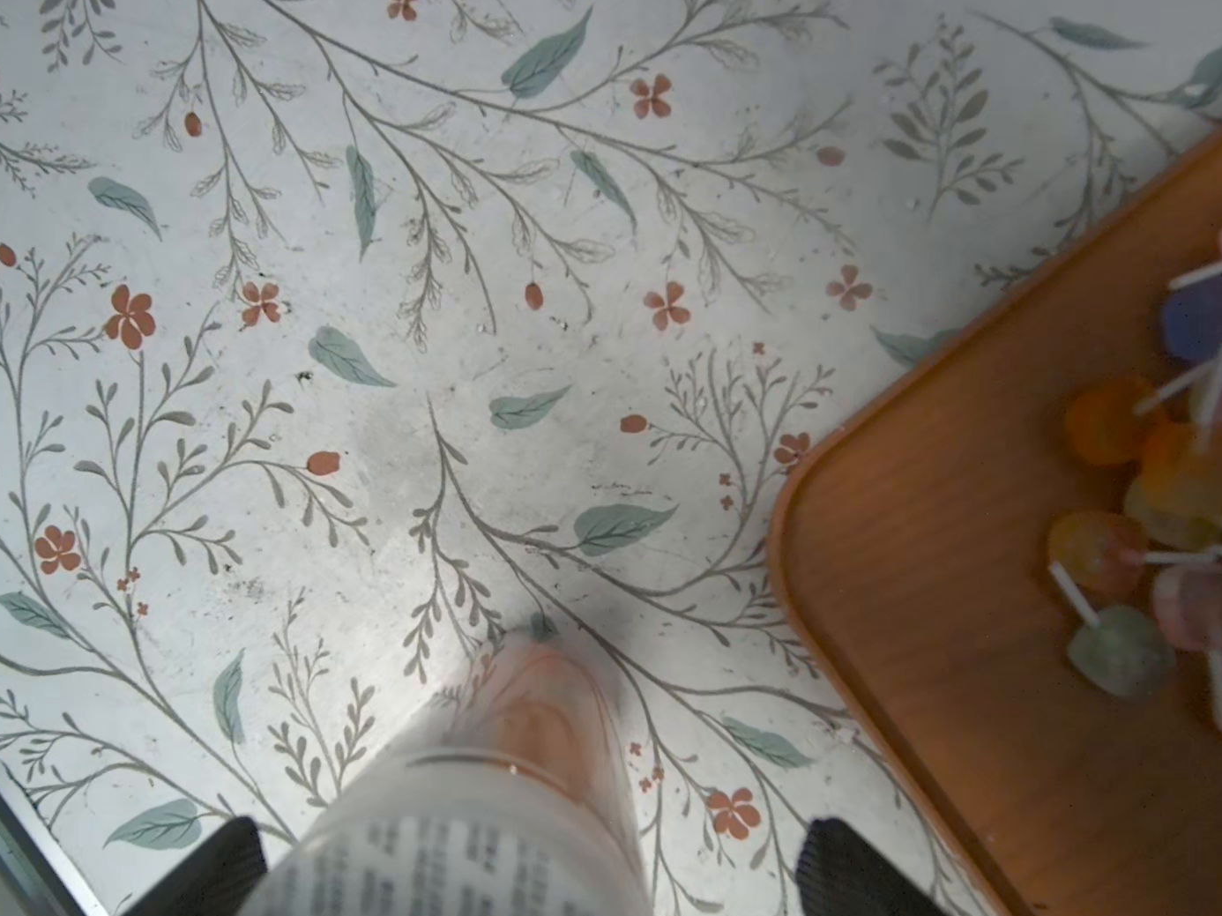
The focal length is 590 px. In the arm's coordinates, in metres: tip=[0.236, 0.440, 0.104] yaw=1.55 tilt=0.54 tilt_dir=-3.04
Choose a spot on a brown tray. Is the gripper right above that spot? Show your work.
Brown tray: at (1141, 837)
Spot straight below the gripper: (566, 714)
Error right in the picture ≈ 0.164 m
Error up in the picture ≈ -0.028 m
Picture right, in the arm's axes = (cos(yaw), sin(yaw)) = (cos(1.55), sin(1.55)) = (0.021, 1.000)
Picture up, in the arm's axes = (-sin(yaw), cos(yaw)) = (-1.000, 0.021)
Move = error right × picture right + error up × picture up = 0.164 × (0.021, 1.000) + (-0.028) × (-1.000, 0.021) = (0.031, 0.163) m
Goal = tip + move = (0.236, 0.440) + (0.031, 0.163) = (0.267, 0.603) m
Length of the move = √(0.031² + 0.163²) = 0.166 m
Lined up (within 0.02 m)? 0.166 ≥ 0.02, so no
